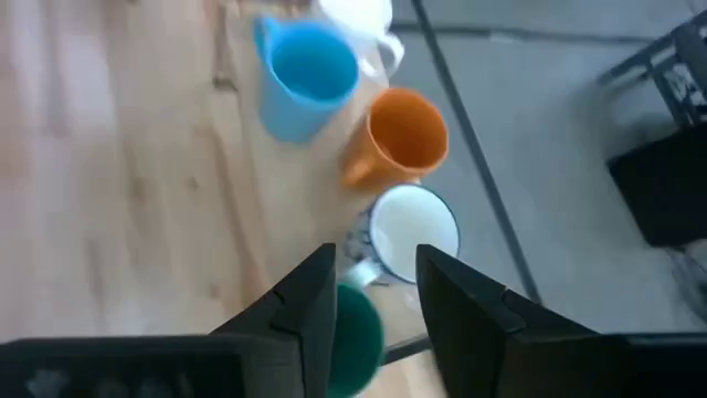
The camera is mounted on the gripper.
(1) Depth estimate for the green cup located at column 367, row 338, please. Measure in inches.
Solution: 10.5 in.
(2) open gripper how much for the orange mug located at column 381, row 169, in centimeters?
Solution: 7.8 cm.
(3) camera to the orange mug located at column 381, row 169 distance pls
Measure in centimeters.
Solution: 32.7 cm.
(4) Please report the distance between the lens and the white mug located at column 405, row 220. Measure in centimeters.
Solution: 29.4 cm.
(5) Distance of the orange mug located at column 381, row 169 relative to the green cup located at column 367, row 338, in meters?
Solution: 0.145 m.
